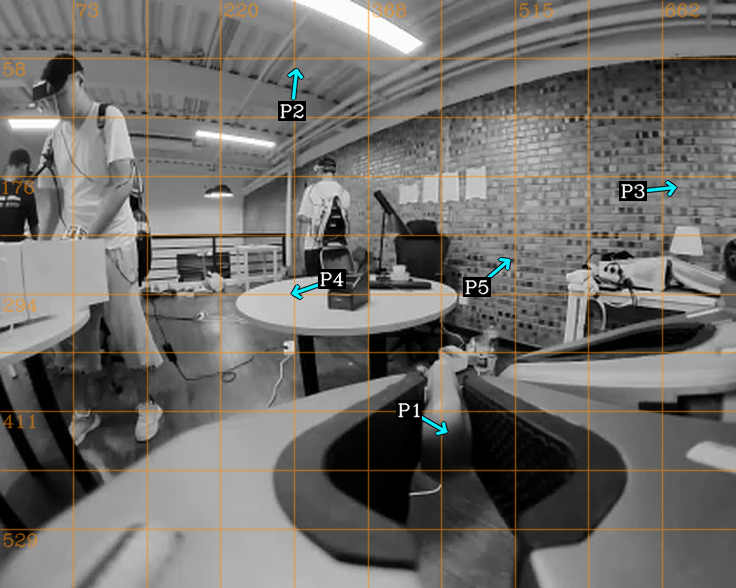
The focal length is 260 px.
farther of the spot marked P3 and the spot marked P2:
the spot marked P2
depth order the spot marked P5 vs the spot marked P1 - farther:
the spot marked P5
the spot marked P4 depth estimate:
128 cm
